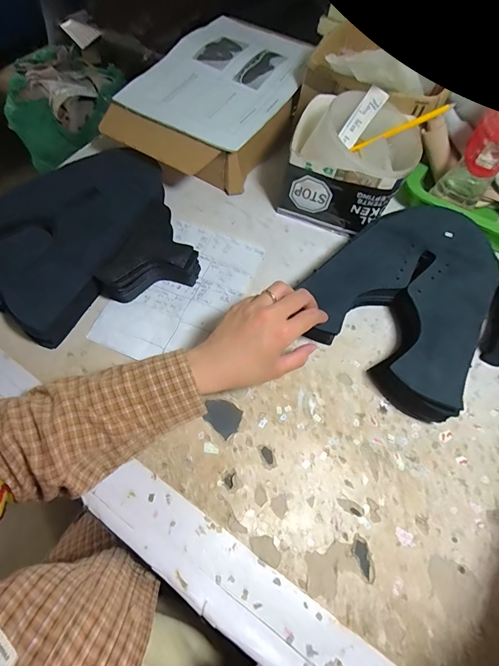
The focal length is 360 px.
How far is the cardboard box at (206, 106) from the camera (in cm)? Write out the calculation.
Opposite edges: (245, 22), (171, 169)
Physical size parallel to the image plane ~ 25.8 cm
Size in the image = sqrt((245 - 171)**2 + (169 - 22)**2) = 165 px
Distance = focal length * physical size / size in the image = 360 * 25.8 / 165 = 56.3 cm
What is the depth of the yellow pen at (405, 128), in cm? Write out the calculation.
Opposite edges: (351, 150), (452, 106)
Physical size parallel to the image plane ~ 14.0 cm
Size in the image = sqrt((452 - 351)**2 + (150 - 106)**2) = 110 px
Distance = focal length * physical size / size in the image = 360 * 14.0 / 110 = 45.8 cm
